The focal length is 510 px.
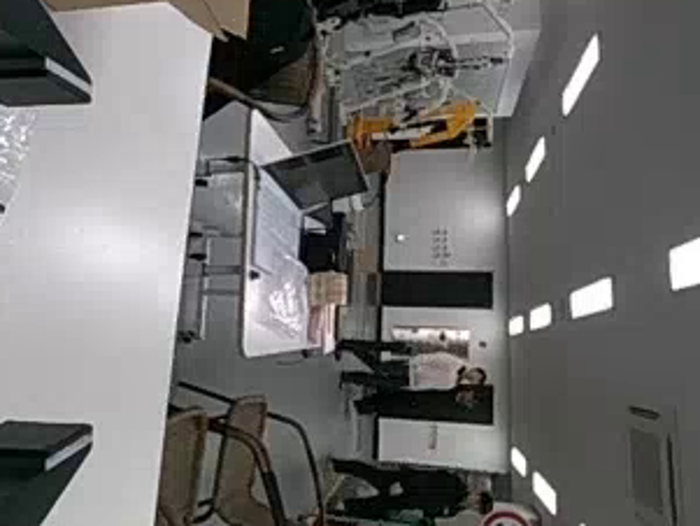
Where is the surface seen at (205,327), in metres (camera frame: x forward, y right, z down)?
(2.657, -0.772, 0.341)

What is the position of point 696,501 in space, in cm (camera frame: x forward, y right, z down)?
(311.9, 206.7, 142.9)

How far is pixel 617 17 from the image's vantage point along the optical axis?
15.228ft

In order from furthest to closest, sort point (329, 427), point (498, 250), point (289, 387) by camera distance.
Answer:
point (498, 250), point (329, 427), point (289, 387)

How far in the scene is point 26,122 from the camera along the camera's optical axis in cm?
35.7

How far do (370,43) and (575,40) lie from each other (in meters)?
2.565

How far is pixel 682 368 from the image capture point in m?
3.335

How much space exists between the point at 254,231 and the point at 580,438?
210.05 inches

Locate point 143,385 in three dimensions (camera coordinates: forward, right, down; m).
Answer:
(0.539, -0.227, 0.133)

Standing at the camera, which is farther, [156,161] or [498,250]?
[498,250]

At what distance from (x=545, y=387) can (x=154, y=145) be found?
24.067ft

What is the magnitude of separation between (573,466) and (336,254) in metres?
5.177

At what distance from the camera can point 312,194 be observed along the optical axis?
4.767 ft

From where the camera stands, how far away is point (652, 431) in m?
3.679

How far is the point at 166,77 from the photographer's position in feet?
1.940

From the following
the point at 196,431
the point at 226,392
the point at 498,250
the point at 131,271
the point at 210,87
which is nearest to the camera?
the point at 131,271

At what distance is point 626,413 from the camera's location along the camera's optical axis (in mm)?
4222

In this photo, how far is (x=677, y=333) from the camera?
11.216 ft

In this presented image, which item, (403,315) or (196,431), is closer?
(196,431)

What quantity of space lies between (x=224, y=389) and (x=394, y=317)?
7.392 m

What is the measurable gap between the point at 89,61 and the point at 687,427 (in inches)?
151.06

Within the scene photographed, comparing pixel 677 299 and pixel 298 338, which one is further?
pixel 677 299

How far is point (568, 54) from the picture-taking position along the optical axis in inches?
240.49
